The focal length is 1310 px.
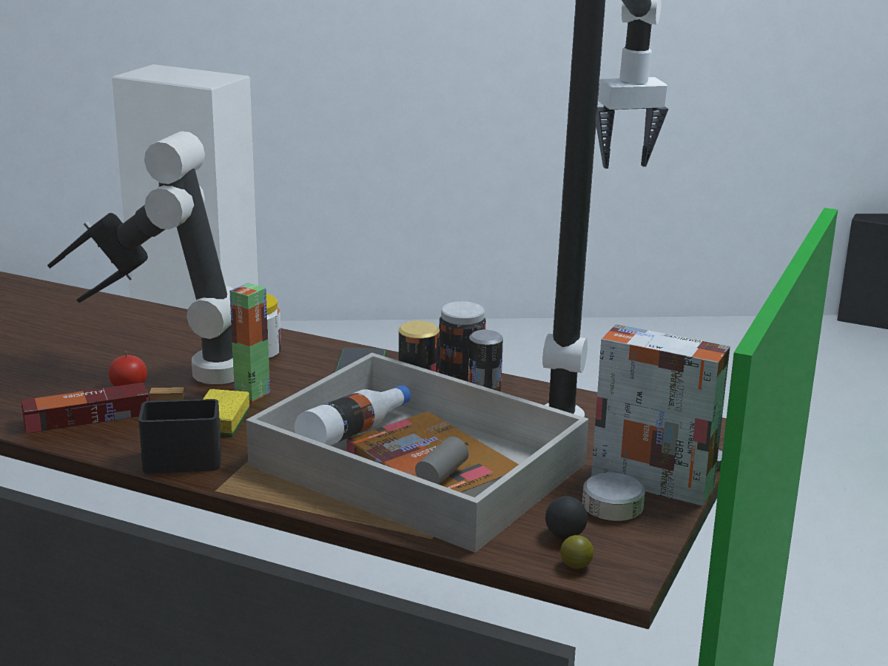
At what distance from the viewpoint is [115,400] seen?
80.65 inches

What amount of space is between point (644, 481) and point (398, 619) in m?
0.663

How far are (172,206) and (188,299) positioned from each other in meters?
1.521

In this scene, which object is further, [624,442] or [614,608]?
[624,442]

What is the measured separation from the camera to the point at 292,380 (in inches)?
86.87

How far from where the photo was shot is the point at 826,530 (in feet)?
10.890

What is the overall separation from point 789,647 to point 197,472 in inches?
60.85

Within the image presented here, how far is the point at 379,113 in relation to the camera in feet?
13.977

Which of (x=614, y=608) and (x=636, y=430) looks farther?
(x=636, y=430)

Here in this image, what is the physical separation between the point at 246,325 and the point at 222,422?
16.6 cm

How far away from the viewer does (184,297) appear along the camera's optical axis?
356.2 cm

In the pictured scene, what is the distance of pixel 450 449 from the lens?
6.013 feet

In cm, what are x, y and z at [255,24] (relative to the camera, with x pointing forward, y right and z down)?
(412.1, -59.1, -97.0)

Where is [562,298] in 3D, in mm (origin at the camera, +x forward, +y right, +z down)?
(1957, 176, -51)

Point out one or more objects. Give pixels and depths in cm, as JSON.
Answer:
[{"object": "bin", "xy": [180, 436], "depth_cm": 188.9}, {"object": "ball", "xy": [576, 552], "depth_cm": 167.4}]

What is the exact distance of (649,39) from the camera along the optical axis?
2233 mm

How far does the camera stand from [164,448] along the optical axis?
1894mm

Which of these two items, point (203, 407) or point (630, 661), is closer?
point (203, 407)
